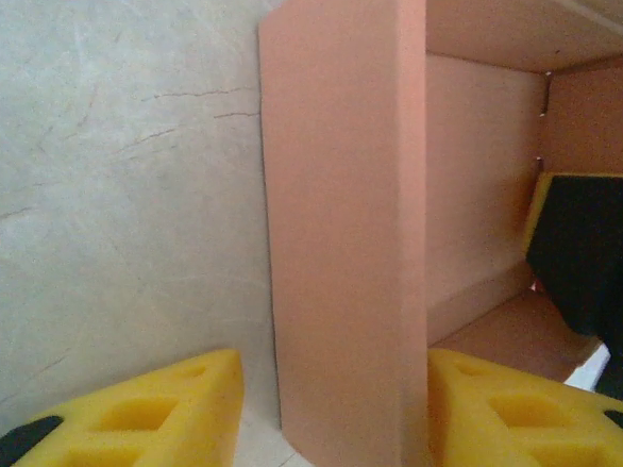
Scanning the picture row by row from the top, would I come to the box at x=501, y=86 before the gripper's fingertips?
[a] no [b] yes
b

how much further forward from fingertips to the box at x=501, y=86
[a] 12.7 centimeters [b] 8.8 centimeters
b

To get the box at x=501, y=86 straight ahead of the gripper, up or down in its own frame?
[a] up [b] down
a

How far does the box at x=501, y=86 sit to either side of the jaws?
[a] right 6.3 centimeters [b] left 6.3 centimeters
a

